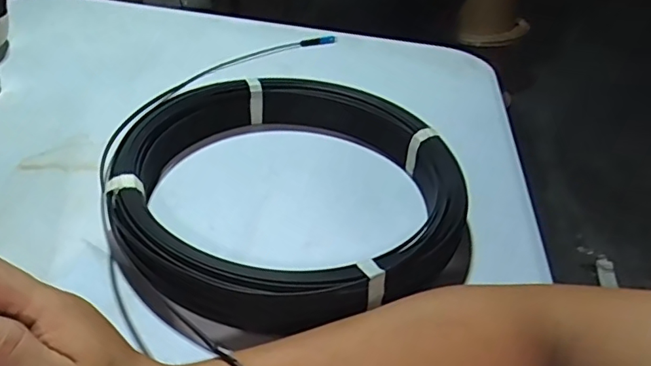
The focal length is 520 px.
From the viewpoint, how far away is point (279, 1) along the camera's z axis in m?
1.28

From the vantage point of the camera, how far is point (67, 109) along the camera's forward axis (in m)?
0.56

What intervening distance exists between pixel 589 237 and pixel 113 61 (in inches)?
58.12

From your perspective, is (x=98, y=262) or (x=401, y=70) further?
(x=401, y=70)

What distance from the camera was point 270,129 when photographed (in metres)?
0.57

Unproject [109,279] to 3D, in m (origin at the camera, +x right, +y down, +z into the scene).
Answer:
(-0.166, 0.074, 0.389)

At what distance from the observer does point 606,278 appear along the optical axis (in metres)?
1.47

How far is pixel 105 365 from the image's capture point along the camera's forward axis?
24.5 cm

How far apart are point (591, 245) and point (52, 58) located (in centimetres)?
153.2

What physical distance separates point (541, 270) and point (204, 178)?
30.6cm

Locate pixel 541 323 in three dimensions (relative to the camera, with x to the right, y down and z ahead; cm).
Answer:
(11.8, 7.7, 29.4)

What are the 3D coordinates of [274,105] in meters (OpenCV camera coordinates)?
(-0.055, -0.084, 0.563)

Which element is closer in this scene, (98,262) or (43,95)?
(98,262)

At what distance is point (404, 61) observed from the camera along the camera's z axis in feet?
2.45

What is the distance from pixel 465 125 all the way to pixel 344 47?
0.23 m

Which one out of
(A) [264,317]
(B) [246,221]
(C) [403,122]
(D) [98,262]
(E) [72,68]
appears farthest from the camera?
(E) [72,68]

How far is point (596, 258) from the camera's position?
149.2cm

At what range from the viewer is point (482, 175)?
1.822 ft

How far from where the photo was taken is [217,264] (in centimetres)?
35.4

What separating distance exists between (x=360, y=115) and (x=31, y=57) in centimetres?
42.9

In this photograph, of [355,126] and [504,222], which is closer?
[504,222]

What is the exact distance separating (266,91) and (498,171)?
0.25 meters

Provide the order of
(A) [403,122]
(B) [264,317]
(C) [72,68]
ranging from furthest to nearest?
(C) [72,68] > (A) [403,122] > (B) [264,317]
